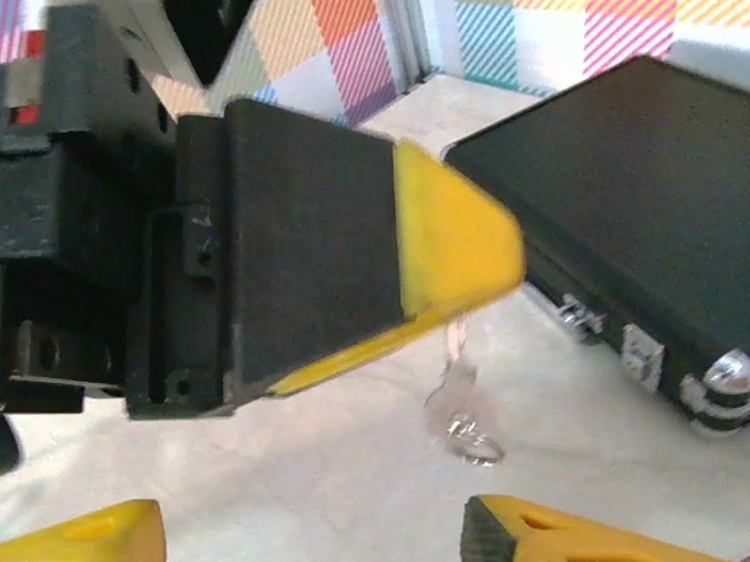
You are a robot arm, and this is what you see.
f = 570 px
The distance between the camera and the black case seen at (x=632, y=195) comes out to 37.5 cm.
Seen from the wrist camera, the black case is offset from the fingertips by 21.4 cm right.
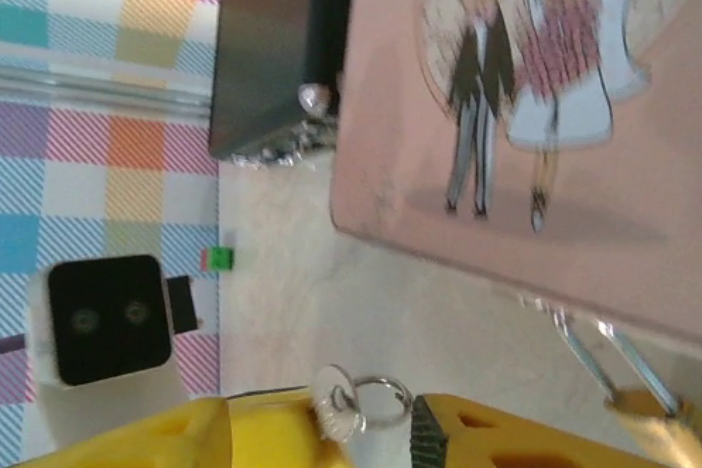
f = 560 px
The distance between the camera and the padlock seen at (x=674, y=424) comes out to 17.5 cm.
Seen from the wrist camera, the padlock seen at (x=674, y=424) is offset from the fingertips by 11.3 cm right.
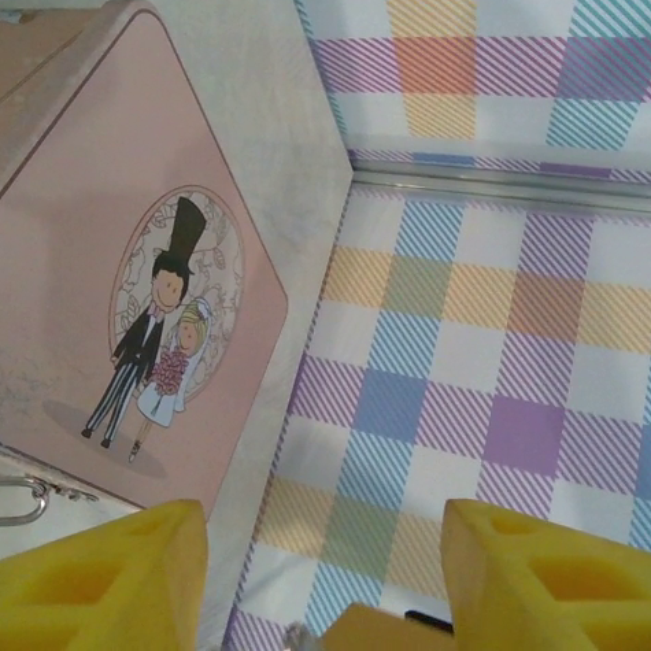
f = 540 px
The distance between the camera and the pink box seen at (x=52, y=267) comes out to 19.3 cm.
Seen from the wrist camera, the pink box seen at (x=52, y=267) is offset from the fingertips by 9.6 cm left.
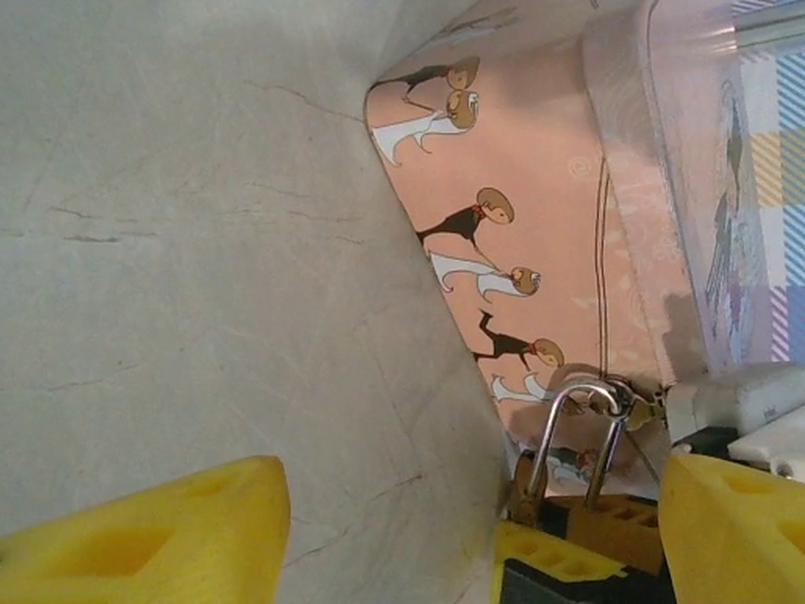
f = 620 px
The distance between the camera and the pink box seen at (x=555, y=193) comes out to 16.5 cm.
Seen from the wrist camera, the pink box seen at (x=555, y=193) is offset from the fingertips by 2.3 cm right.
